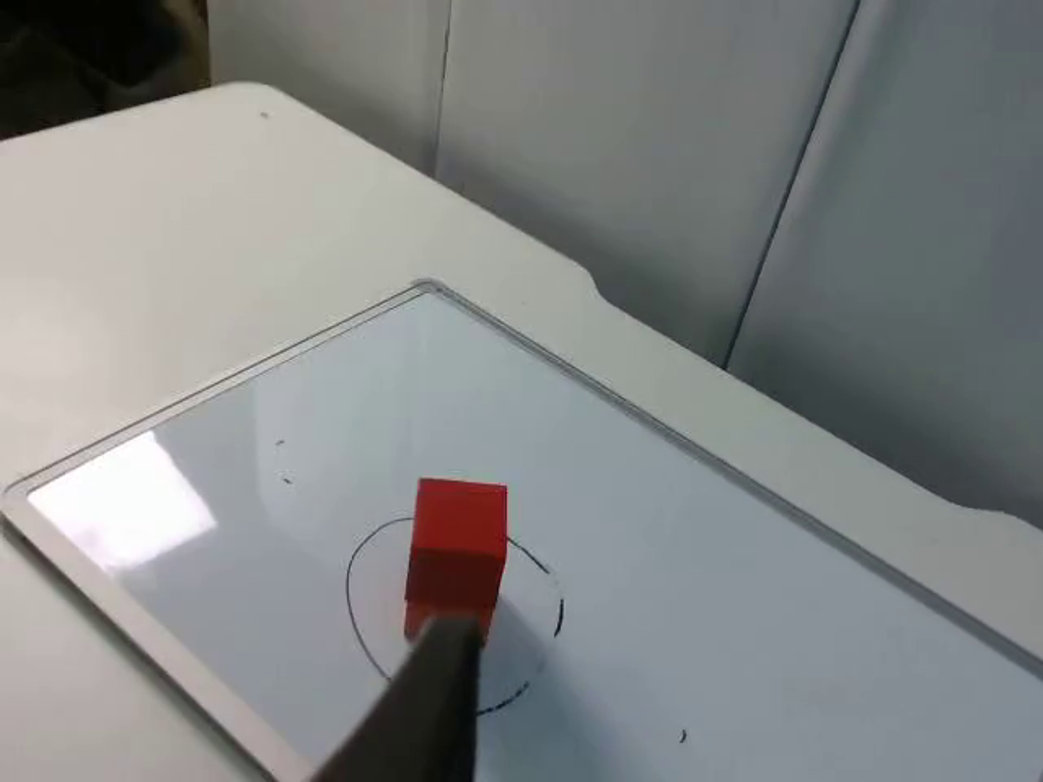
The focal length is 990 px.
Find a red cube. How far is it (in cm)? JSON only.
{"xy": [457, 530], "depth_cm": 51.4}
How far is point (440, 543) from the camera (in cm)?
50.8
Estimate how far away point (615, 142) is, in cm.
89.6
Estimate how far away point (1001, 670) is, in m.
0.640
